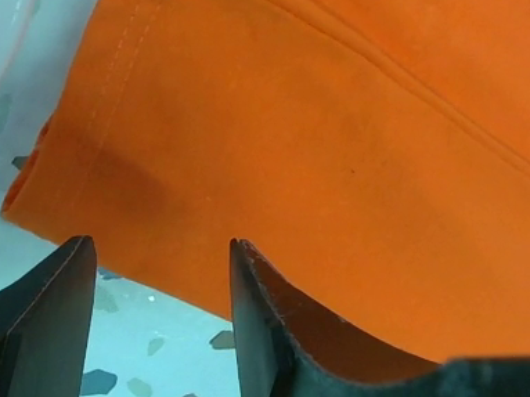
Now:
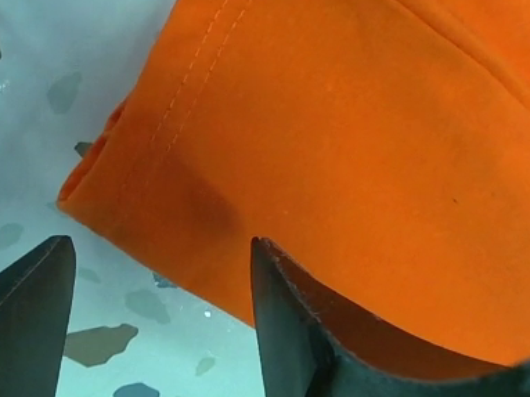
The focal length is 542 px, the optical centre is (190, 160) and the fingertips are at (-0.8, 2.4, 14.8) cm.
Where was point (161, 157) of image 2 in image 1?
[90, 162]
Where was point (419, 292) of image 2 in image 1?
[333, 256]
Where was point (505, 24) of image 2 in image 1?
[377, 16]
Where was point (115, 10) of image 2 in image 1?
[34, 36]
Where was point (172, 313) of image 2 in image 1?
[119, 301]
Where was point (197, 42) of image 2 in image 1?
[110, 58]
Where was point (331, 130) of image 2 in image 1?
[238, 123]
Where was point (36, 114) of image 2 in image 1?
out of view
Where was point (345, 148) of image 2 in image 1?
[252, 137]
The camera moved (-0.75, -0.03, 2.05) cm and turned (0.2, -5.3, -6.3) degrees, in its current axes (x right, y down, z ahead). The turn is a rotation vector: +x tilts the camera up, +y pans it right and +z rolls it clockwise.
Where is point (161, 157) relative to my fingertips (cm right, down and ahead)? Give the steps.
Same point in image 1: (90, 162)
Lens distortion: small
Corrected for the turn = (90, 162) rotated by (-0.2, 5.3, 6.3) degrees = (141, 156)
Parallax in x = 141 − 161 = -20 px
Pixels from centre = 141 − 190 = -49 px
Depth = (focal length × move right − pixels from centre × move ahead) / parallax = (542 × (-0.75) − (-49) × 2.05) / (-20) = (-406.5 − (-100.45)) / (-20) = -306.05 / (-20) = 15.3 cm
Right of the camera = (x − centre x) × depth / focal length = (161 − 190) × 15.3 / 542 = -0.8 cm
Down from the camera = (y − centre y) × depth / focal length = (157 − 160) × 15.3 / 542 = -0.1 cm
From the fingertips = (right, down, depth) − fingertips = (-0.8, -0.1, 15.3) − (-0.8, 2.4, 14.8) = (0.0, -2.5, 0.5) cm
Would closing now pinch that exact spot? no
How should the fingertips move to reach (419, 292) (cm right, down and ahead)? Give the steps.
Same point in image 1: (333, 256)
Lens distortion: small
Corrected for the turn = (333, 256) rotated by (-0.2, 5.3, 6.3) degrees = (376, 279)
Parallax in x = 376 − 419 = -43 px
Pixels from centre = 376 − 190 = 186 px
Depth = (focal length × move right − pixels from centre × move ahead) / parallax = (542 × (-0.75) − 186 × 2.05) / (-43) = (-406.5 − 381.3) / (-43) = -787.8 / (-43) = 18.3 cm
Right of the camera = (x − centre x) × depth / focal length = (419 − 190) × 18.3 / 542 = 7.7 cm
Down from the camera = (y − centre y) × depth / focal length = (292 − 160) × 18.3 / 542 = 4.5 cm
From the fingertips = (right, down, depth) − fingertips = (7.7, 4.5, 18.3) − (-0.8, 2.4, 14.8) = (8.5, 2.1, 3.5) cm
Would closing now pinch that exact spot? no
